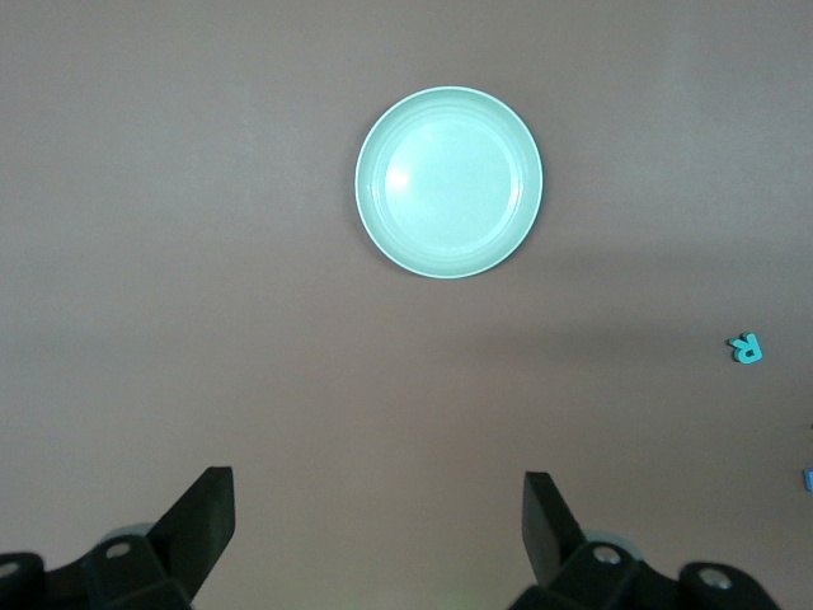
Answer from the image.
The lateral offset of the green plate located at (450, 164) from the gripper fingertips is 53 mm to the right.
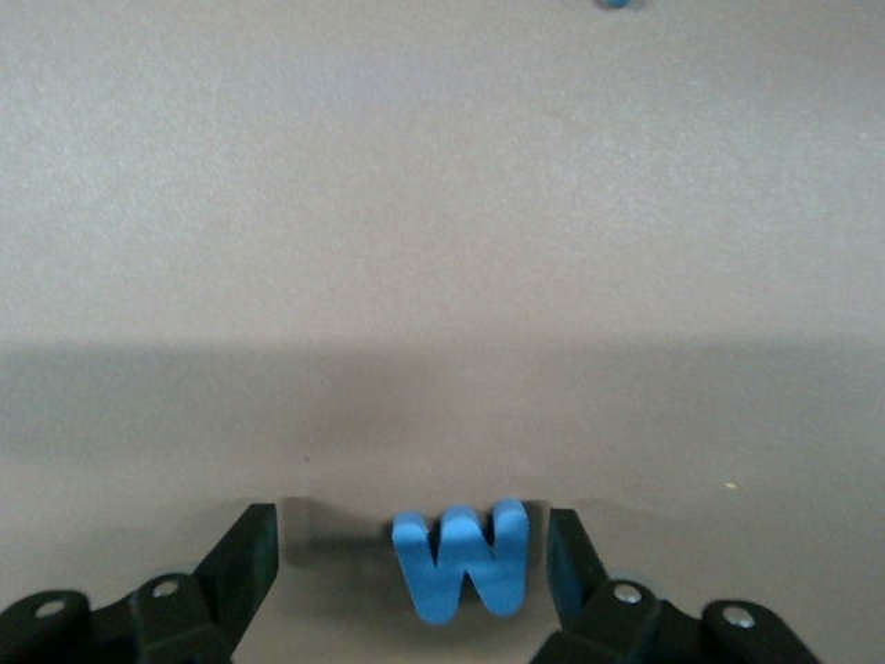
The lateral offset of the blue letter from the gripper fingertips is 24 mm to the right.
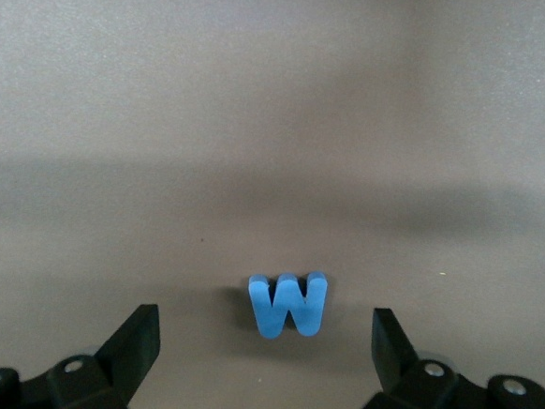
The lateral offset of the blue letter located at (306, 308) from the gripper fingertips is 19 mm to the right.
